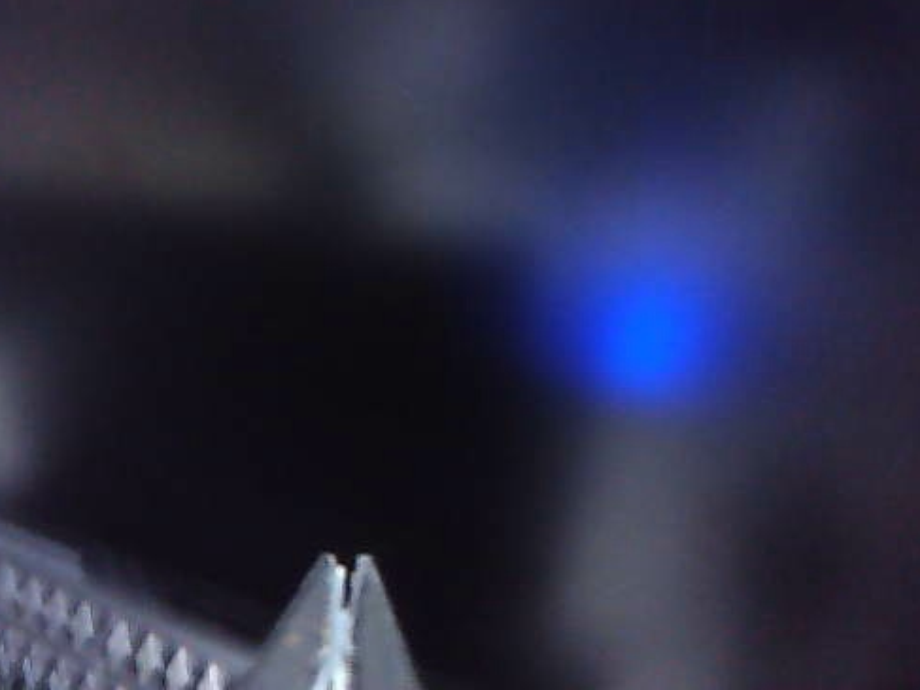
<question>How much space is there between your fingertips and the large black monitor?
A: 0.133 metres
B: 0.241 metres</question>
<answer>A</answer>
